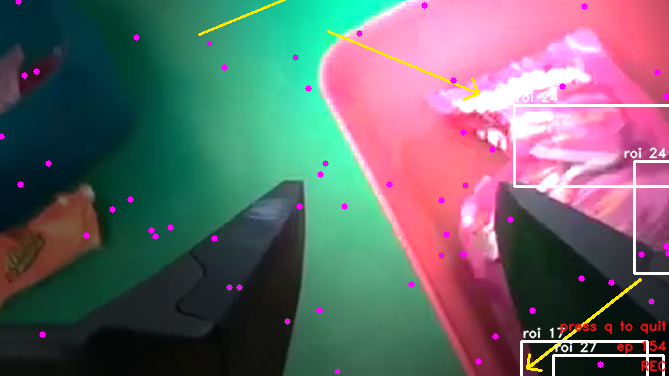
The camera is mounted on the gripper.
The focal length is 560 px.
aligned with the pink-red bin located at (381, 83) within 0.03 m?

Yes.

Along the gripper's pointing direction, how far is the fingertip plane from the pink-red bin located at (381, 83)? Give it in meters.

0.130

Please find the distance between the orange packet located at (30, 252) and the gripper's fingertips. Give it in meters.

0.255

